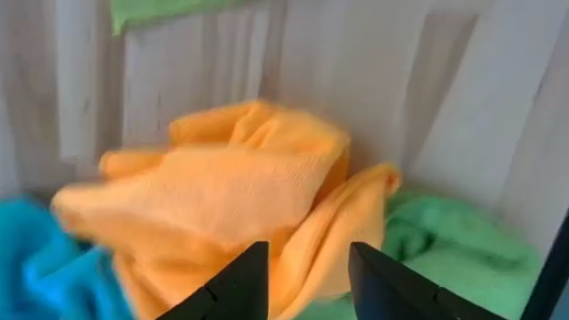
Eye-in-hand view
side offset the light blue towel at pixel (18, 280)	0.197 m to the left
fingertip closer (the orange towel at pixel (244, 185) or the lime green towel at pixel (449, 242))	the orange towel
up/down move to align with the light blue towel at pixel (18, 280) (tool frame)	0.084 m down
